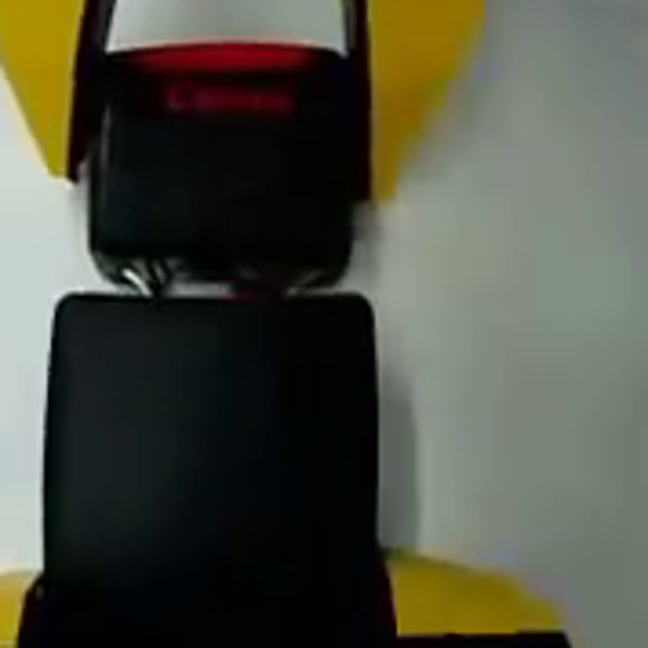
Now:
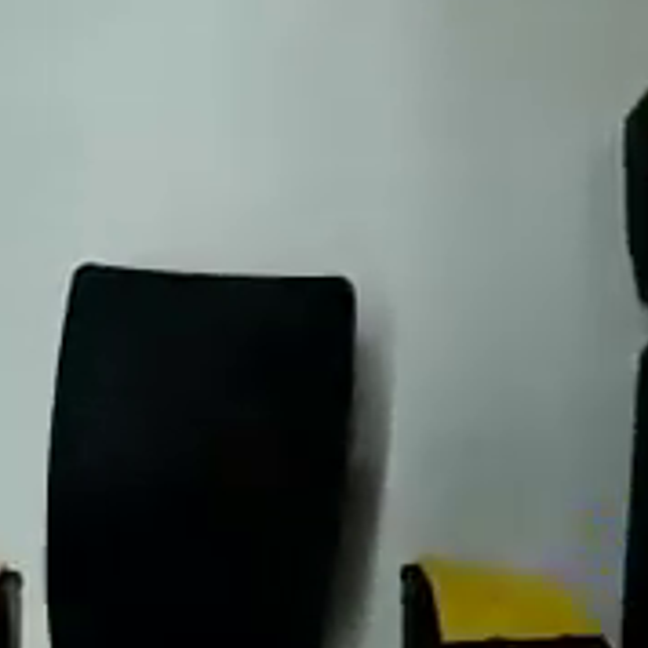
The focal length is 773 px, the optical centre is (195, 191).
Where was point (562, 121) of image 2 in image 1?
hidden
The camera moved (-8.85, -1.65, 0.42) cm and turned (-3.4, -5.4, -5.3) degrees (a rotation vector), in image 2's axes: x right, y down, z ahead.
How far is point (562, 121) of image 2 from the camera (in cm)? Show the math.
Match in image 1: hidden, so can't triangulate
Estimated depth ≈ 16.8 cm
